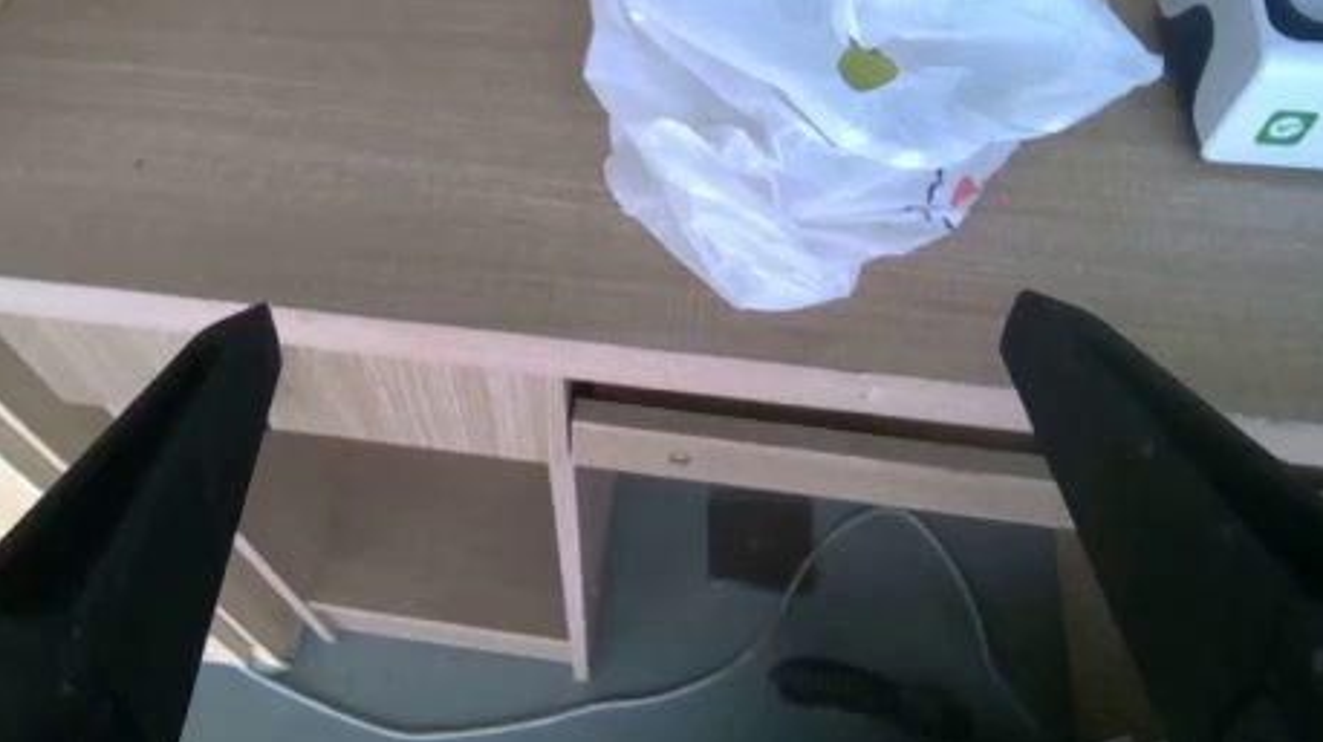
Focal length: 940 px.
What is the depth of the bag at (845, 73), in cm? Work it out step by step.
Physical span ≈ 19.1 cm
Edges: (587, 73), (1156, 73)
Span in pixels = 1156 − 587 = 569 px
Distance from the camera = focal length × physical span ÷ span in pixels = 940 × 19.1 ÷ 569 = 31.6 cm
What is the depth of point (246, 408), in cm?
11.7
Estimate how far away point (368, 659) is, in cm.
97.7
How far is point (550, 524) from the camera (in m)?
0.92
